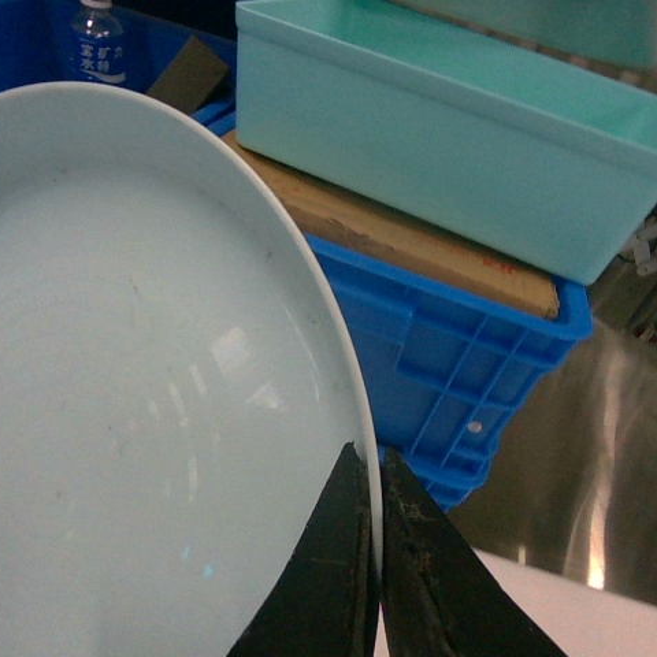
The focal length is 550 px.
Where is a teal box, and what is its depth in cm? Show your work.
Location: (522, 151)
Endpoints: (239, 52), (655, 202)
Size in the image = sqrt((655 - 239)^2 + (202 - 52)^2) = 442 px
Actual size ≈ 30.3 cm
Depth = focal length * actual size / size in the image = 550 * 30.3 / 442 = 37.7 cm
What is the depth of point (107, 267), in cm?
13.2
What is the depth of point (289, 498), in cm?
10.8
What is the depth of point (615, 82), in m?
0.495
